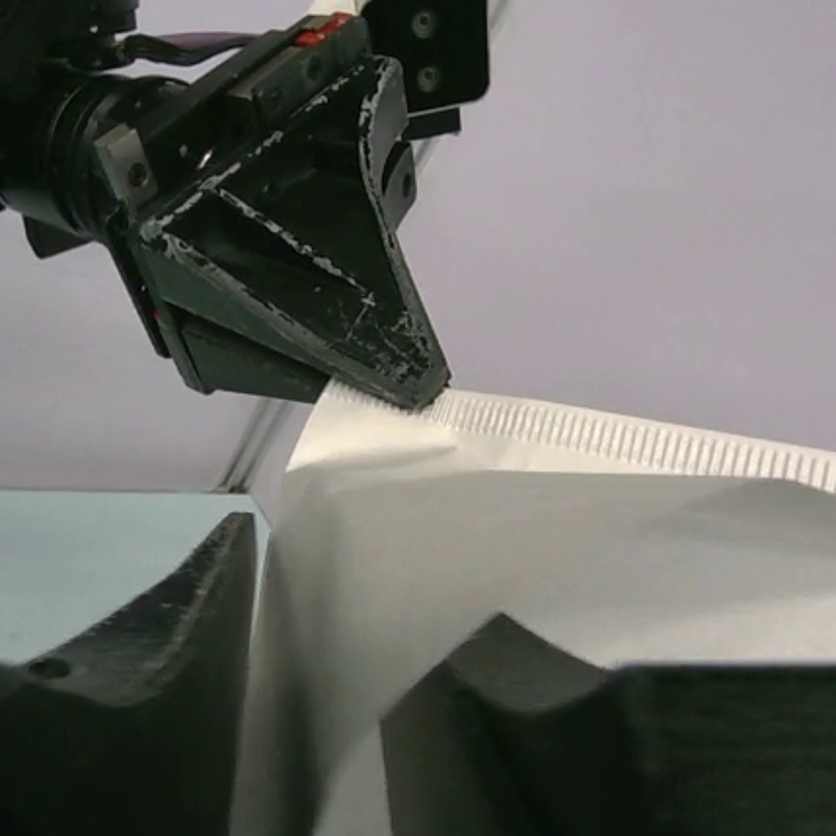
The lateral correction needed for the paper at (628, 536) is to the right.
